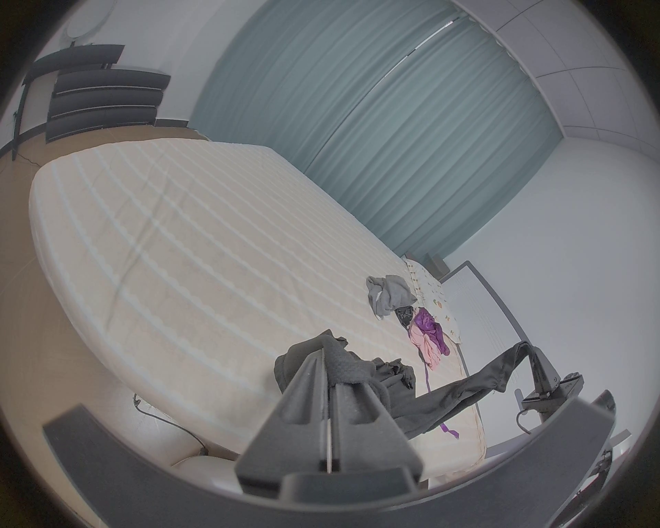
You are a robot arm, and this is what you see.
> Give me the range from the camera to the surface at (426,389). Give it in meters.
0.531 m
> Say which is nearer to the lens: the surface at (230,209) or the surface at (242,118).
the surface at (230,209)
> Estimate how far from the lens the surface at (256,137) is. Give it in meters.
1.459 m
